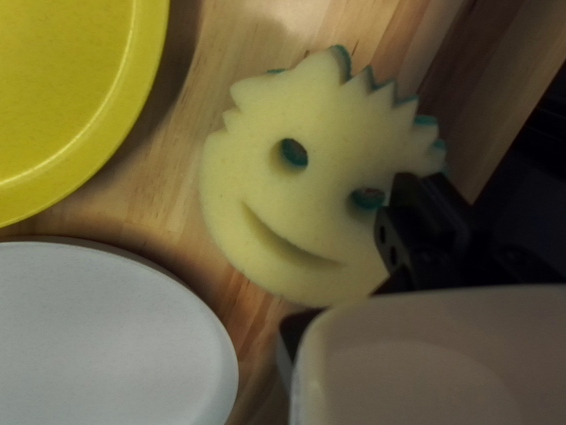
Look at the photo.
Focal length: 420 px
Camera-to-spot at pixel 19,73 range?
18.8 centimetres.

Check: the spot at pixel 375,206 nearer than 40 centimetres to camera? Return a boolean.
True

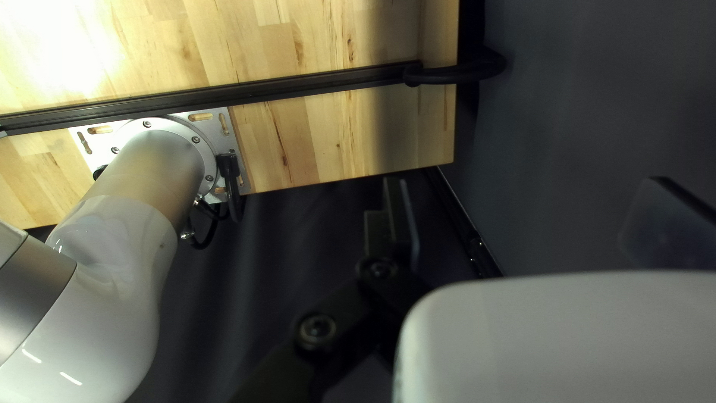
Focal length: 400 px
Camera-to-spot at pixel 258,287 range?
68.6 centimetres.

Check: the spot at pixel 579,42 nearer than 20 centimetres to camera? Return a boolean.
False

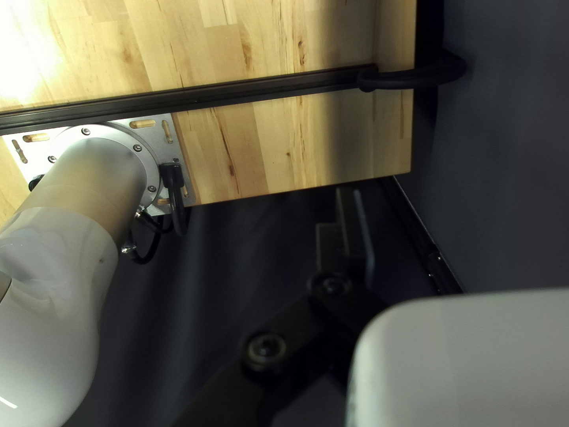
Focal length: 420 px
Camera-to-spot at pixel 340,305 range?
9.7 centimetres.

Check: the spot at pixel 509,329 nearer than 9.9 centimetres to camera? Return a boolean.
True

